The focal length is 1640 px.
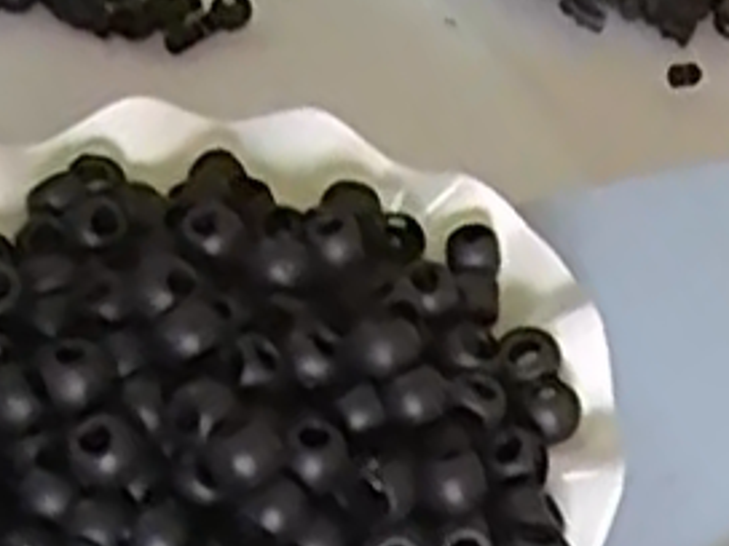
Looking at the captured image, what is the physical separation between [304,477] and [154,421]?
0.04m

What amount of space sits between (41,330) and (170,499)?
55 millimetres

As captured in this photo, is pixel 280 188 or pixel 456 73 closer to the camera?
pixel 280 188

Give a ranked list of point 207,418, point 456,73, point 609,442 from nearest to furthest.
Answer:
1. point 207,418
2. point 609,442
3. point 456,73

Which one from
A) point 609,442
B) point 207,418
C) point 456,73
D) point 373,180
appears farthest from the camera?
point 456,73

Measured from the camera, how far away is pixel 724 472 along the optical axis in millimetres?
392

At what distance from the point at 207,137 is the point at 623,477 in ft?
0.48

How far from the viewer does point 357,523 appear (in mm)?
346

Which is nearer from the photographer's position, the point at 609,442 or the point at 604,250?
the point at 609,442

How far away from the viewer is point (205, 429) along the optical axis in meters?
0.34

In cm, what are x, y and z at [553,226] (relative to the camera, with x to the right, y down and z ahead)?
(5.1, -1.3, 44.5)

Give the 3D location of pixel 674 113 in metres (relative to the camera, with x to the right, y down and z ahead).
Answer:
(0.114, -0.058, 0.609)

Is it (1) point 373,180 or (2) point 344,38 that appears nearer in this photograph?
(1) point 373,180

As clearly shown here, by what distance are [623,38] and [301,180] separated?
0.811 ft

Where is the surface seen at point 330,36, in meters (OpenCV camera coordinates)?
(-0.013, -0.088, 0.614)

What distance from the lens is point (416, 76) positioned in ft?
1.97

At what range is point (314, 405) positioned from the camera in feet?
1.16

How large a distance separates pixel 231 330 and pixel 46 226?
0.212ft

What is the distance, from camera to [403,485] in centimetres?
34.5

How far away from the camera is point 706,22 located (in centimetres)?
65.7

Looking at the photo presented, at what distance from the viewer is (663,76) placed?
62.4 centimetres

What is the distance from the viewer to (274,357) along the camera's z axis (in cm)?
35.7

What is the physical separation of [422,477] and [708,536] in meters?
0.08
